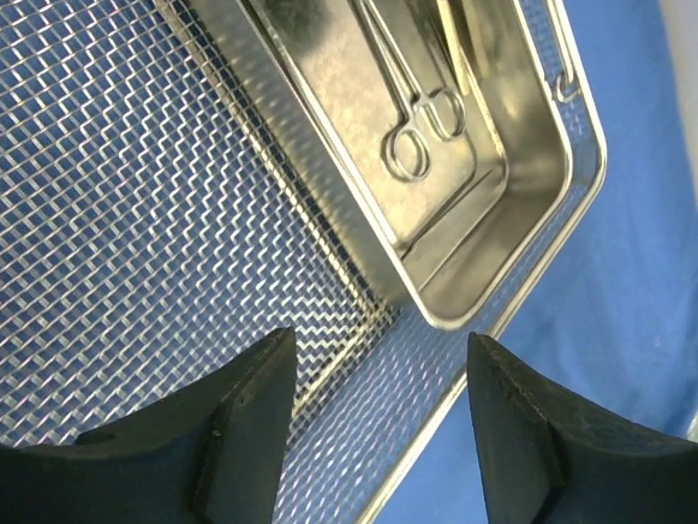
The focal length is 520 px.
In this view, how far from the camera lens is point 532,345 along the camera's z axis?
1.261 ft

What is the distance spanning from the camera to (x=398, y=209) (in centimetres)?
28.9

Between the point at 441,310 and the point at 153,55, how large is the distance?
0.578 feet

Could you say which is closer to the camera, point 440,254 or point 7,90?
point 7,90

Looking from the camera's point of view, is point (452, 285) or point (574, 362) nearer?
point (452, 285)

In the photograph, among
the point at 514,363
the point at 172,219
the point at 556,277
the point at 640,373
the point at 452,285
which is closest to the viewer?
the point at 514,363

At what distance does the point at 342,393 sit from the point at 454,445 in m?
0.110

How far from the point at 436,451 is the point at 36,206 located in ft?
0.842

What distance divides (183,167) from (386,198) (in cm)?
10.8

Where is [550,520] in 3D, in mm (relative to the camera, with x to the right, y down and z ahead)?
(27, 35, 67)

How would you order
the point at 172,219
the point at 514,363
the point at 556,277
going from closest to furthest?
the point at 514,363 < the point at 172,219 < the point at 556,277

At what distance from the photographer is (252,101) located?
0.769ft

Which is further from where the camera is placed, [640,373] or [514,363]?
[640,373]

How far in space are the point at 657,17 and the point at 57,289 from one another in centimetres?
56.9

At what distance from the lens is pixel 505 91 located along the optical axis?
32.2 centimetres

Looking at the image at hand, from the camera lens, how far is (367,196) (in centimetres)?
22.5

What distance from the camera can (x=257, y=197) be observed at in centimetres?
24.3

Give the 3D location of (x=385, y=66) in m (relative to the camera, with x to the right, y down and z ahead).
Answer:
(0.019, -0.102, 0.274)

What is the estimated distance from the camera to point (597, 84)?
1.393 ft

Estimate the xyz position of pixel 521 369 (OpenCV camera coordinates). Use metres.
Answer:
(0.036, 0.022, 0.104)

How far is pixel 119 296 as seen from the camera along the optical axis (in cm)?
20.9

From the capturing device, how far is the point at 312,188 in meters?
0.246

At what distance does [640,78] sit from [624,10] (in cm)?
6.5
